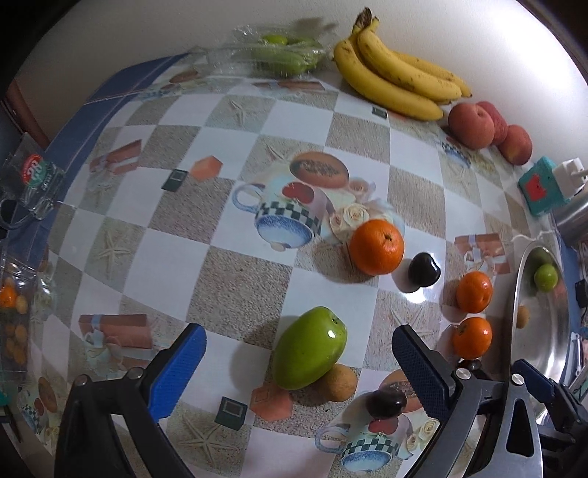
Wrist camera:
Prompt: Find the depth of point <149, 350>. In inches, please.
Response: 5.3

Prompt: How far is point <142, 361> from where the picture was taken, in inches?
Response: 5.2

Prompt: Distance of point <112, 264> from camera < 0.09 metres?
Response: no

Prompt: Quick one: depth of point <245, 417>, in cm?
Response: 12.9

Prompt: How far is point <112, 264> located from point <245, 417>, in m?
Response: 0.168

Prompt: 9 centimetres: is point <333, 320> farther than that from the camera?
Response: yes

